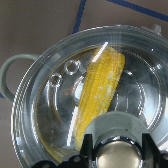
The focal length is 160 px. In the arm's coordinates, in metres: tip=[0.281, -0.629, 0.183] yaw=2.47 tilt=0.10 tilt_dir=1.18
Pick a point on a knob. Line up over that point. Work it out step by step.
Knob: at (116, 158)
Where the gripper would land: (117, 143)
Offset right in the image ≈ -0.003 m
Offset up in the image ≈ 0.002 m
Image right, in the arm's axes = (cos(yaw), sin(yaw)) = (cos(2.47), sin(2.47)) = (-0.783, 0.622)
Image up, in the arm's axes = (-sin(yaw), cos(yaw)) = (-0.622, -0.783)
Move = offset right × image right + offset up × image up = -0.003 × (-0.783, 0.622) + 0.002 × (-0.622, -0.783) = (0.001, -0.003) m
Goal = tip + move = (0.281, -0.629) + (0.001, -0.003) = (0.282, -0.632) m
Distance to move = √(0.001² + (-0.003)²) = 0.003 m
Lined up before the move (within 0.02 m)? 0.003 < 0.02, so yes
